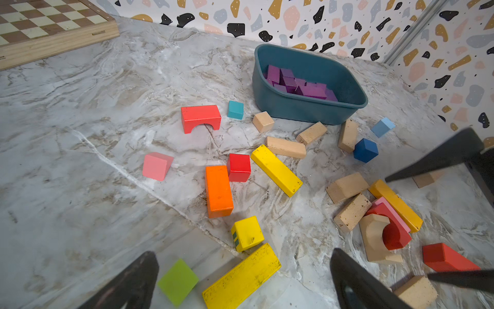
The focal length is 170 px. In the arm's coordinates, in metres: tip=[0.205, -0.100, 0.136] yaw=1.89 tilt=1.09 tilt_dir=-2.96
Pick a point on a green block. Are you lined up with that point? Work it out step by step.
Green block: at (179, 280)
Going straight down, the gripper lands at: (215, 272)
Offset right in the picture ~ -0.037 m
Offset up in the picture ~ -0.007 m
Picture right, in the arm's axes = (cos(yaw), sin(yaw)) = (cos(1.89), sin(1.89)) = (-0.314, 0.949)
Picture up, in the arm's axes = (-sin(yaw), cos(yaw)) = (-0.949, -0.314)
Move = offset right * picture right + offset up * picture up = -0.037 * (-0.314, 0.949) + (-0.007) * (-0.949, -0.314) = (0.018, -0.033) m
Goal = tip + move = (0.205, -0.100) + (0.018, -0.033) = (0.223, -0.133) m
Length of the move = sqrt(0.018**2 + (-0.033)**2) = 0.038 m
Lined up (within 0.02 m)? 0.038 >= 0.02, so no
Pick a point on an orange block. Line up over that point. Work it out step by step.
Orange block: at (218, 191)
Going straight down, the gripper lands at: (215, 272)
Offset right in the picture ~ -0.008 m
Offset up in the picture ~ 0.078 m
Picture right, in the arm's axes = (cos(yaw), sin(yaw)) = (cos(1.89), sin(1.89)) = (-0.314, 0.949)
Picture up, in the arm's axes = (-sin(yaw), cos(yaw)) = (-0.949, -0.314)
Move = offset right * picture right + offset up * picture up = -0.008 * (-0.314, 0.949) + 0.078 * (-0.949, -0.314) = (-0.072, -0.032) m
Goal = tip + move = (0.205, -0.100) + (-0.072, -0.032) = (0.133, -0.132) m
Length of the move = sqrt((-0.072)**2 + (-0.032)**2) = 0.079 m
Already lined up (within 0.02 m)? 0.079 >= 0.02, so no
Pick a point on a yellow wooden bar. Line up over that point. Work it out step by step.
Yellow wooden bar: at (379, 189)
Going straight down, the gripper lands at: (215, 272)
Offset right in the picture ~ 0.278 m
Offset up in the picture ~ 0.122 m
Picture right, in the arm's axes = (cos(yaw), sin(yaw)) = (cos(1.89), sin(1.89)) = (-0.314, 0.949)
Picture up, in the arm's axes = (-sin(yaw), cos(yaw)) = (-0.949, -0.314)
Move = offset right * picture right + offset up * picture up = 0.278 * (-0.314, 0.949) + 0.122 * (-0.949, -0.314) = (-0.203, 0.226) m
Goal = tip + move = (0.205, -0.100) + (-0.203, 0.226) = (0.002, 0.126) m
Length of the move = sqrt((-0.203)**2 + 0.226**2) = 0.304 m
Already lined up (within 0.02 m)? 0.304 >= 0.02, so no
